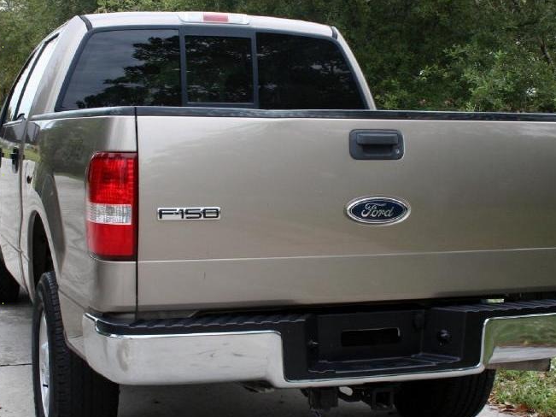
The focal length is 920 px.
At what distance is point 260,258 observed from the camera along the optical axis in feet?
11.2

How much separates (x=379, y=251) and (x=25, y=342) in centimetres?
367

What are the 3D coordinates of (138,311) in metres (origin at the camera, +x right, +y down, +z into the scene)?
(-0.51, 0.37, 3.35)

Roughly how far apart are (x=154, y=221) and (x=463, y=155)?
1.25 metres

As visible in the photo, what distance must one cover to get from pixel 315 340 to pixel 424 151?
0.84 m

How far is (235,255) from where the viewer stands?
3.39 m

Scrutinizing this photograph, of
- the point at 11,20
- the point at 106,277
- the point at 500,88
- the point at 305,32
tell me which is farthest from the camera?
the point at 11,20

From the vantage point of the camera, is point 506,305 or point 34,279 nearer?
point 506,305

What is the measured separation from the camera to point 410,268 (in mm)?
3633

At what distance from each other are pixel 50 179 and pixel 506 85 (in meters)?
6.40

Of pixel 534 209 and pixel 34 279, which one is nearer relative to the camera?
pixel 534 209

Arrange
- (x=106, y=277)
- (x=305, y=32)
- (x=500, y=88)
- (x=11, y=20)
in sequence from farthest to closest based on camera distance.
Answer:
1. (x=11, y=20)
2. (x=500, y=88)
3. (x=305, y=32)
4. (x=106, y=277)

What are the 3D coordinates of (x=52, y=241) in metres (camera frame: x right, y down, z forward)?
(-0.98, 0.14, 3.99)

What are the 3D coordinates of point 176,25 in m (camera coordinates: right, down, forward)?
(-0.57, -1.02, 5.13)

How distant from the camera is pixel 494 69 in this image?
31.1 feet

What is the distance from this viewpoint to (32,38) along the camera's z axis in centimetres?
2144

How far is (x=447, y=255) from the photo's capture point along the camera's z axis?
12.0 ft

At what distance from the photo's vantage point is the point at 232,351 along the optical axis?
335 centimetres

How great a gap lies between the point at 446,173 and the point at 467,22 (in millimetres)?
7384

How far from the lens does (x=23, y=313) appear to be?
7378 mm

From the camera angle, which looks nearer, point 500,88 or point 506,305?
point 506,305

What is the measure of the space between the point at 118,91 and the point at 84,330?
196cm

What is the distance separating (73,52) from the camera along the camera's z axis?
16.4ft
